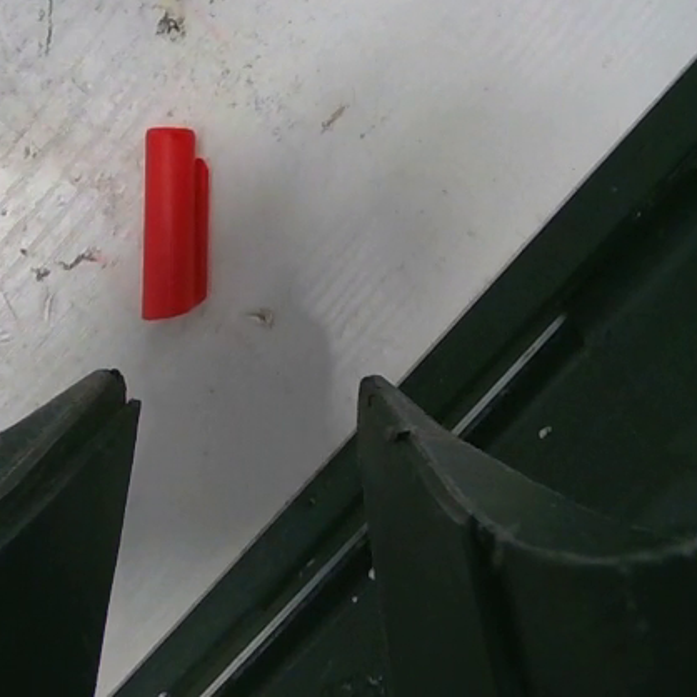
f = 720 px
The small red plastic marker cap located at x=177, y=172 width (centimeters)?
1.4 cm
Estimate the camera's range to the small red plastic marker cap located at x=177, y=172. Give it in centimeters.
16.0 cm
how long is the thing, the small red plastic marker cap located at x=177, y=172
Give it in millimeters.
42 mm
